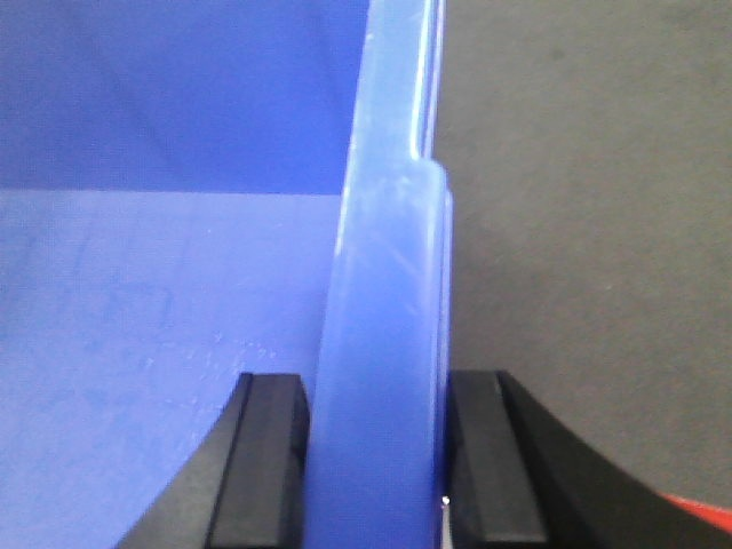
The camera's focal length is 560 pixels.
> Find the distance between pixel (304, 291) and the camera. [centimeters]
Approximately 30.2 centimeters.
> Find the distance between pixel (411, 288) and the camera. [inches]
It's 4.3 inches away.
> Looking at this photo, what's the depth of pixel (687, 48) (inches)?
Close to 23.5 inches.
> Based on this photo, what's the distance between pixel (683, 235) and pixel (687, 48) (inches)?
Somewhere around 9.4 inches.
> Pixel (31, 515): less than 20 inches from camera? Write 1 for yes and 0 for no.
1
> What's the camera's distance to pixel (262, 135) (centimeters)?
That's 28.6 centimeters.
